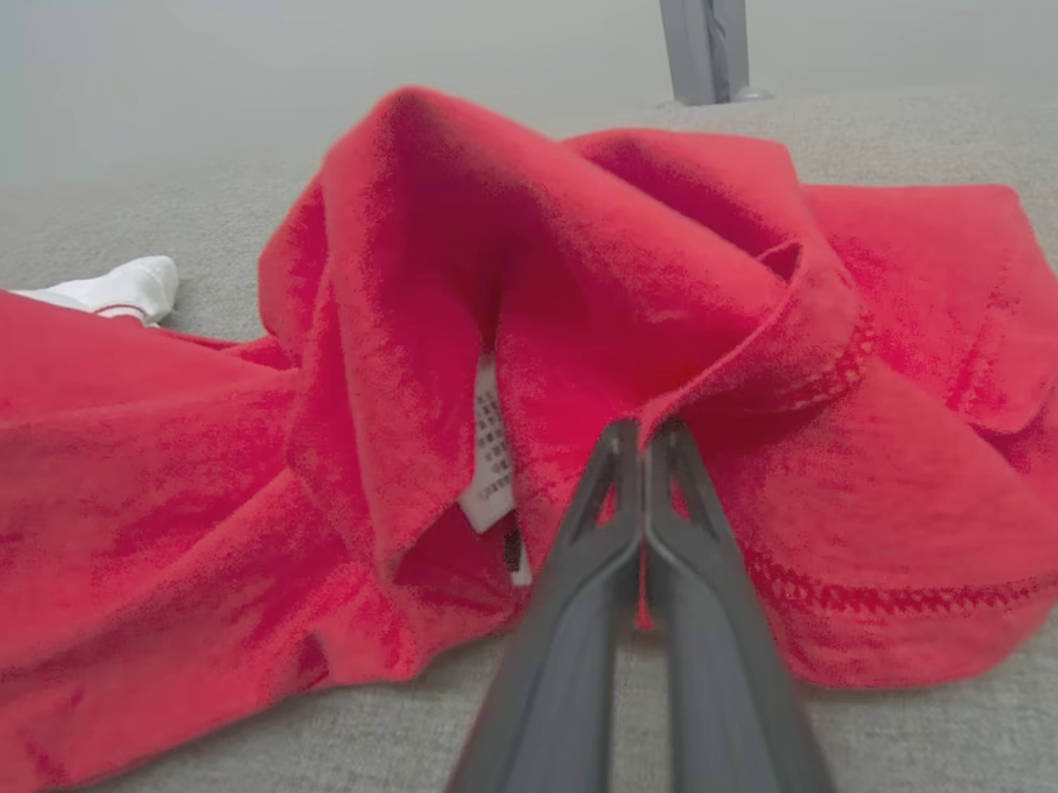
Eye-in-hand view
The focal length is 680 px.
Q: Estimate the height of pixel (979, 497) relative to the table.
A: Its height is 3.0 cm.
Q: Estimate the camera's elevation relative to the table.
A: The camera is at 12.8 cm.
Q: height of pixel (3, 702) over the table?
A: Its height is 2.1 cm.
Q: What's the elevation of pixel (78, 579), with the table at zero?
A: It's 2.5 cm up.
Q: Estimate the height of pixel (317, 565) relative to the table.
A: It's 2.0 cm up.
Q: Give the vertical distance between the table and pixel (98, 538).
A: It's 2.9 cm up.
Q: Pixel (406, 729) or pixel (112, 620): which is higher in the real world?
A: It's pixel (112, 620).
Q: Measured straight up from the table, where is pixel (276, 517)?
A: Its height is 3.1 cm.
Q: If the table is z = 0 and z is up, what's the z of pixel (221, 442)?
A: It's 3.7 cm up.
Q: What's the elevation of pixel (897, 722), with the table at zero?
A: It's 0.0 cm up.
